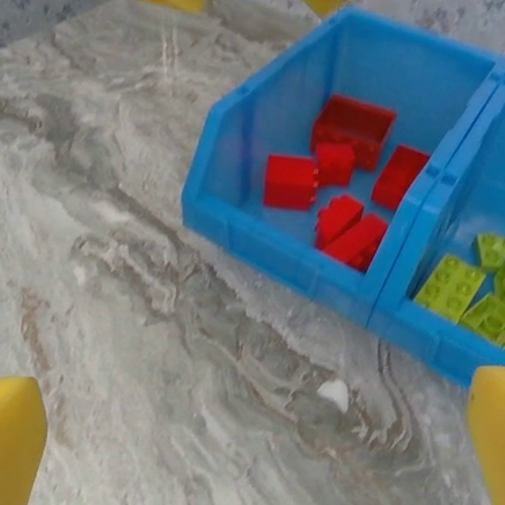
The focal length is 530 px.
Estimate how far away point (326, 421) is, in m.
0.322
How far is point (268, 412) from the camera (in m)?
0.325
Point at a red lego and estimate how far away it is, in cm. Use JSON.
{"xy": [354, 122], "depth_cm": 50.5}
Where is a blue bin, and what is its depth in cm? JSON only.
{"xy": [439, 81], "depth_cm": 45.3}
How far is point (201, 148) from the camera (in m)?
0.364
